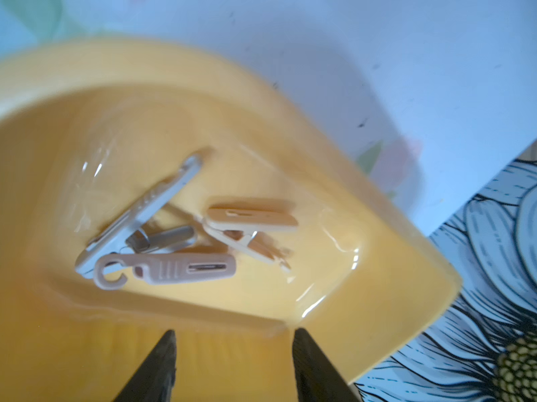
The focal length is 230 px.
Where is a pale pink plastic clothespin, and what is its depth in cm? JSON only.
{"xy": [226, 222], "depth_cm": 12.1}
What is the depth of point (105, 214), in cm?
11.3
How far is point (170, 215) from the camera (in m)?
0.125
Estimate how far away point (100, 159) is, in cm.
9.9
